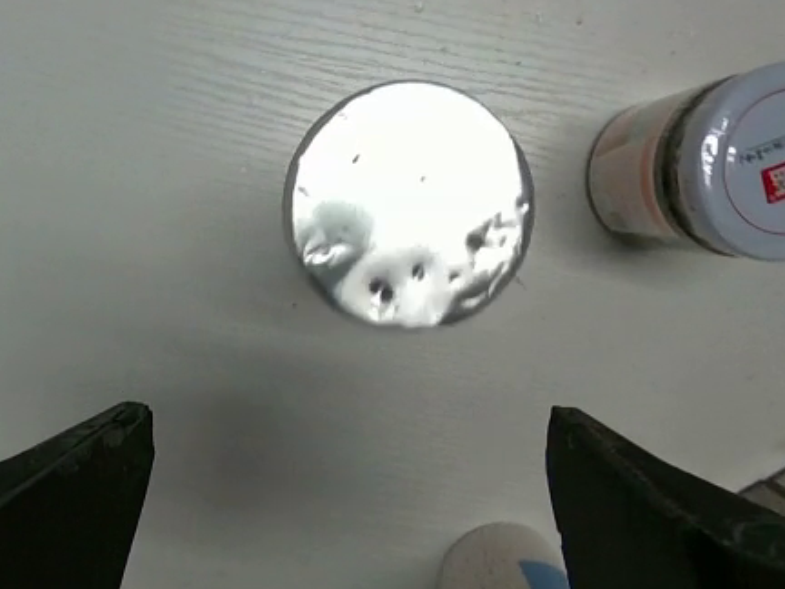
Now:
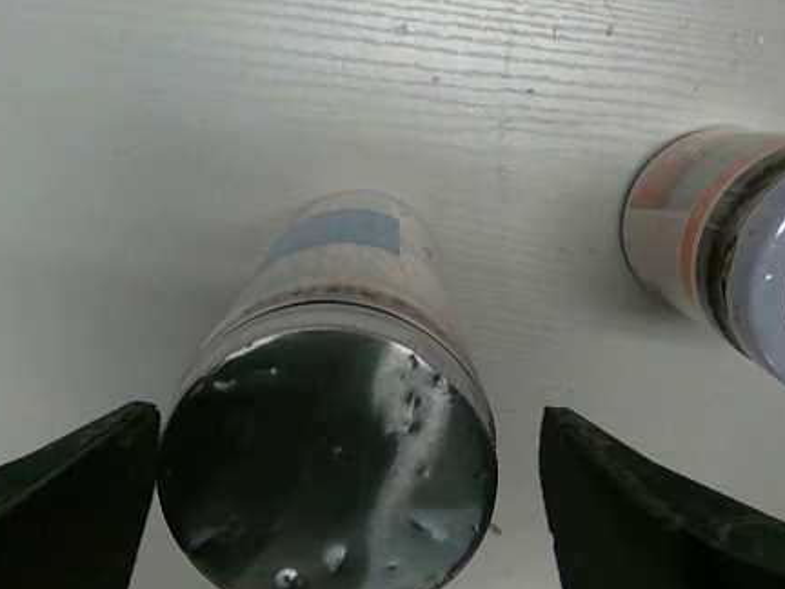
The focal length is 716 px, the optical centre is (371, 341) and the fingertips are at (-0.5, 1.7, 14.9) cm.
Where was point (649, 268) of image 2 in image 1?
[612, 199]
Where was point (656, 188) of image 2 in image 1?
[617, 134]
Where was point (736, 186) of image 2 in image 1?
[682, 105]
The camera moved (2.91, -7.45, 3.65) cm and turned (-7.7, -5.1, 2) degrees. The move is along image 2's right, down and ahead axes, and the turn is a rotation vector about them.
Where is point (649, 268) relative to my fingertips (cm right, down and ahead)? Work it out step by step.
Match in image 1: (612, 199)
Lens distortion: small
With the camera's turn undone = (612, 199) rotated by (7.7, 5.1, -2) degrees = (689, 78)
Shift in y = 78 - 268 = -190 px
Pixels from centre = 78 - 341 = -263 px
Depth = (focal length · move down - pixels from centre · move ahead) / shift = (716 · (-7.45) - (-263) · 3.65) / (-190) = (-5334.2 - (-959.95)) / (-190) = -4374.25 / (-190) = 23.0 cm
Right of the camera = (x - centre x) · depth / focal length = (649 - 371) · 23.0 / 716 = 8.9 cm
Down from the camera = (y - centre y) · depth / focal length = (268 - 341) · 23.0 / 716 = -2.3 cm
Offset = (right, down, depth) - fingertips = (8.9, -2.3, 23.0) - (-0.5, 1.7, 14.9) = (9.4, -4.0, 8.1) cm
Is that point where the fingertips would close? no
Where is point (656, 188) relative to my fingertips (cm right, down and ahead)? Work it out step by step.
Match in image 1: (617, 134)
Lens distortion: small
With the camera's turn undone = (617, 134) rotated by (7.7, 5.1, -2) degrees = (696, 4)
Shift in y = 4 - 188 = -184 px
Pixels from centre = 4 - 341 = -337 px
Depth = (focal length · move down - pixels from centre · move ahead) / shift = (716 · (-7.45) - (-337) · 3.65) / (-184) = (-5334.2 - (-1230.05)) / (-184) = -4104.15 / (-184) = 22.3 cm
Right of the camera = (x - centre x) · depth / focal length = (656 - 371) · 22.3 / 716 = 8.9 cm
Down from the camera = (y - centre y) · depth / focal length = (188 - 341) · 22.3 / 716 = -4.8 cm
Offset = (right, down, depth) - fingertips = (8.9, -4.8, 22.3) - (-0.5, 1.7, 14.9) = (9.4, -6.5, 7.4) cm
Is that point where the fingertips would close? no
